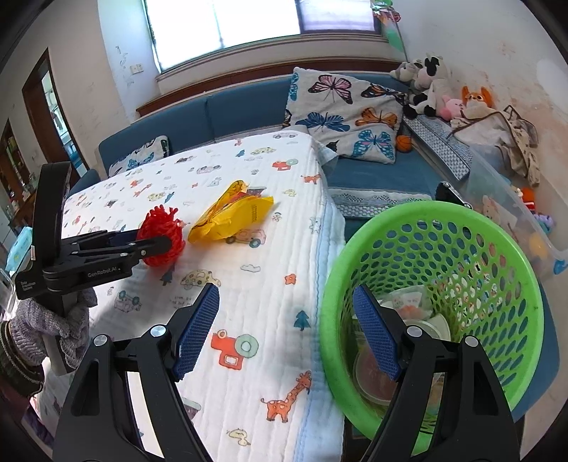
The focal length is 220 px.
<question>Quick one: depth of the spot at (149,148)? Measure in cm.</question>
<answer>112.3 cm, roughly.</answer>
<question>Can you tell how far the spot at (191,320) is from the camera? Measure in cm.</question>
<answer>Estimated at 8.0 cm.</answer>
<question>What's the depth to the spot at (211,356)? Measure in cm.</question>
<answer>About 15.8 cm from the camera.</answer>
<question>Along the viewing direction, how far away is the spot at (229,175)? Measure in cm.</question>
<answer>I'd estimate 36.1 cm.</answer>
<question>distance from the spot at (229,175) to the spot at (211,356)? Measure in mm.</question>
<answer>They're about 289 mm apart.</answer>
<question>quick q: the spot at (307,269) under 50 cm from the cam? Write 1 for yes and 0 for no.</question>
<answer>1</answer>
